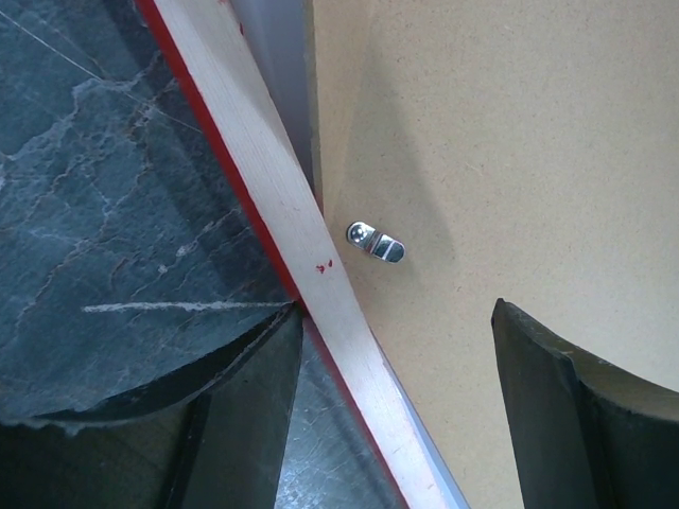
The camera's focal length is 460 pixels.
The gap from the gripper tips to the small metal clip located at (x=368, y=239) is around 2.7 cm.
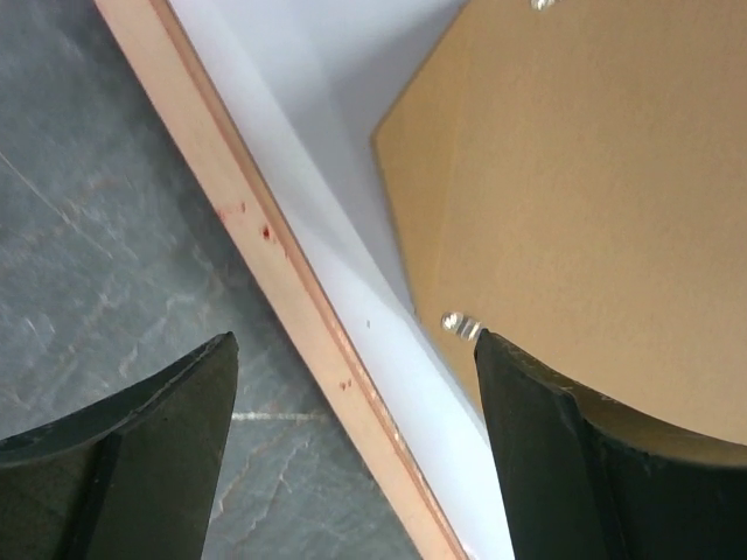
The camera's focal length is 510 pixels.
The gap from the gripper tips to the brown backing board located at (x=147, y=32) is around 12.3 cm.
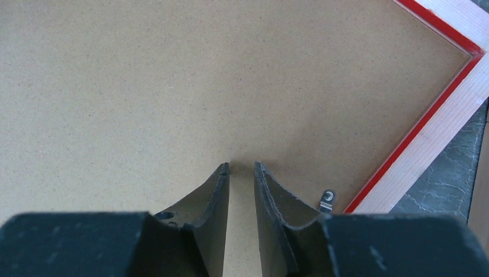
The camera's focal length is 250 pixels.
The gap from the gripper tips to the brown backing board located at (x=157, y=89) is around 7.2 cm.
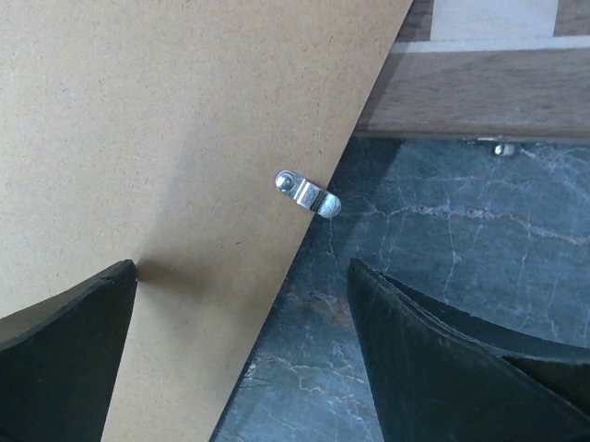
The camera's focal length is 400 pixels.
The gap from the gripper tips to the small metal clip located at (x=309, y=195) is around 4.2 cm.
